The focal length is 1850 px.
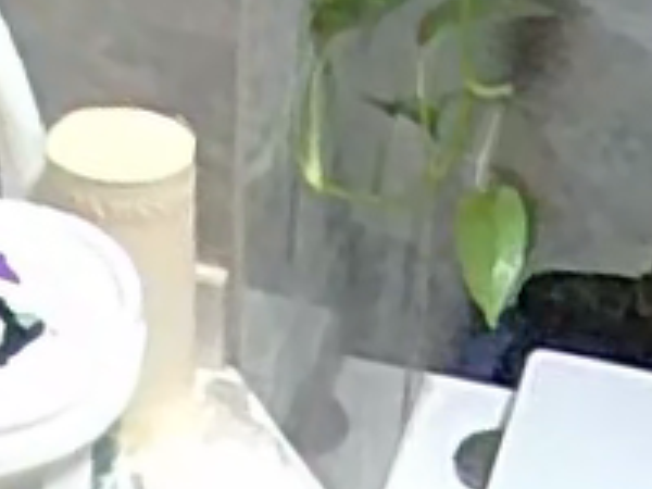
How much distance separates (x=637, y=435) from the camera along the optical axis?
1.373 meters

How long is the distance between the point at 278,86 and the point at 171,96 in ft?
0.240

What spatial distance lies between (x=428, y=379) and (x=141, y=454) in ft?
2.358

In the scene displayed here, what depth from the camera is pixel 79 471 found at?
0.651 m

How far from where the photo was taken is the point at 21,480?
0.627m

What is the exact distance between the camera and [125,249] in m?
0.696

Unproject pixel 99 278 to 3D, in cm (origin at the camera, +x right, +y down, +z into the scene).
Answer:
(-8.3, 1.3, 67.8)

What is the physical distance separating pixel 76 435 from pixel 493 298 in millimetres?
269

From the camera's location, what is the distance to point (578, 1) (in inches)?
60.85

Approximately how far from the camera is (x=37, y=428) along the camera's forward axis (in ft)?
2.033

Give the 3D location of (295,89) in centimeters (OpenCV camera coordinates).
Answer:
(-1.4, -6.9, 83.0)

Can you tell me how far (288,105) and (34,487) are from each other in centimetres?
25.9

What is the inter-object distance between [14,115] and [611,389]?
758 millimetres

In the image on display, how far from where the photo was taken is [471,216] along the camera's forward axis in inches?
32.30

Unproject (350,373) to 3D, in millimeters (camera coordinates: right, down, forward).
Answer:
(19, 101, 1448)

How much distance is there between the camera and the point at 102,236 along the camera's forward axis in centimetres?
68.9

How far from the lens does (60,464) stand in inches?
25.29

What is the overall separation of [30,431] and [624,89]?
3.426ft
